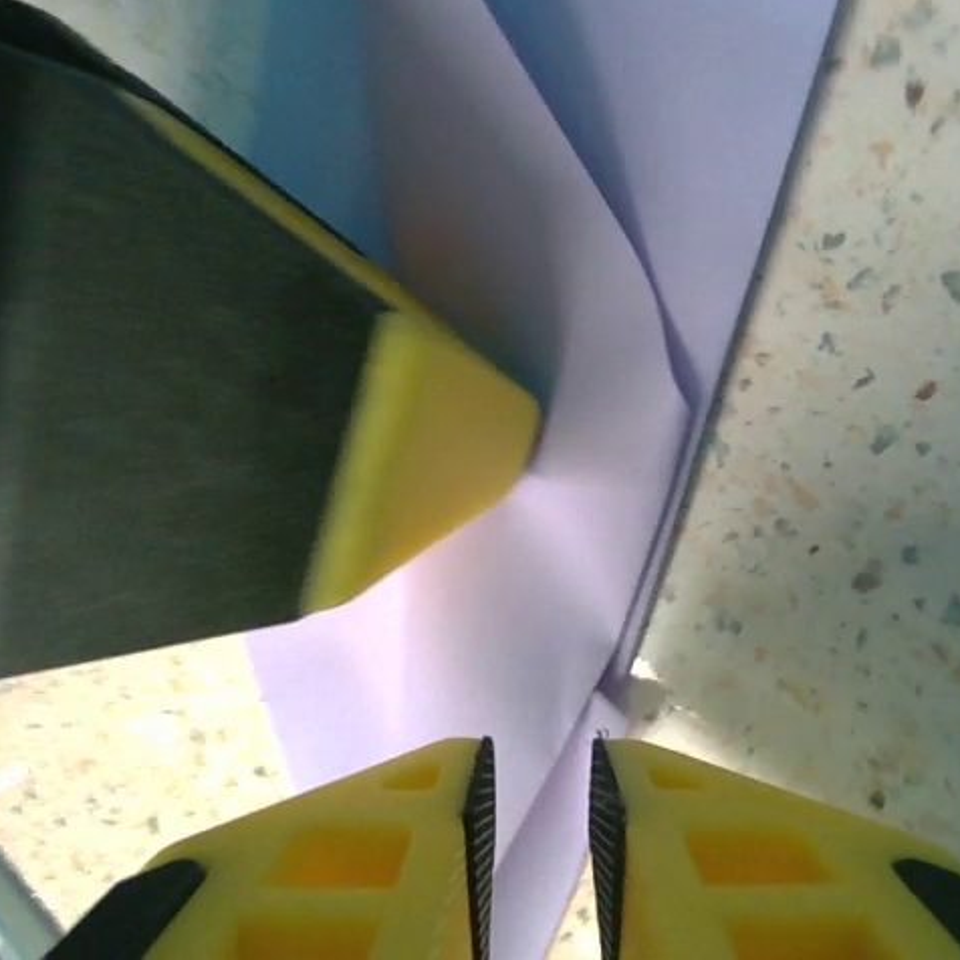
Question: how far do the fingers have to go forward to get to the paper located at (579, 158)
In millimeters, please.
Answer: 47 mm

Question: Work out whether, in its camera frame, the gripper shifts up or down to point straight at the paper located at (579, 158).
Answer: up

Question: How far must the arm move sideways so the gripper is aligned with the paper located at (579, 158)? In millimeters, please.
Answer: right: 5 mm

